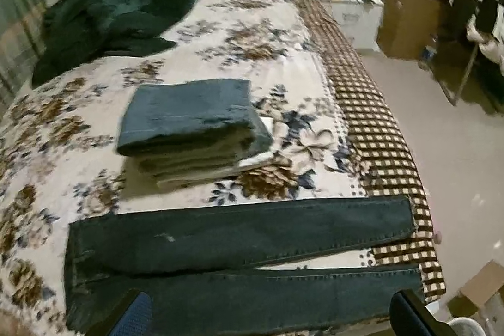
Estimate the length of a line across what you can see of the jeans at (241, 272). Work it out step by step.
Real span ≈ 29.5 cm
Endpoints: (237, 205), (246, 335)
Span in pixels = √((246 − 237)² + (335 − 205)²) = 130 px
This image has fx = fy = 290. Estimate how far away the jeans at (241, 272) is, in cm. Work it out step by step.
Distance from the camera = focal length × real span ÷ span in pixels = 290 × 29.5 ÷ 130 = 65.8 cm
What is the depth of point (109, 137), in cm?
81.6
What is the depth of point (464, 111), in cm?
165.9
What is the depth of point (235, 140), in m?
0.640
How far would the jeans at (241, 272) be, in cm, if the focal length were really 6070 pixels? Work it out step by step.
Distance from the camera = focal length × real span ÷ span in pixels = 6070 × 29.5 ÷ 130 = 1377.4 cm
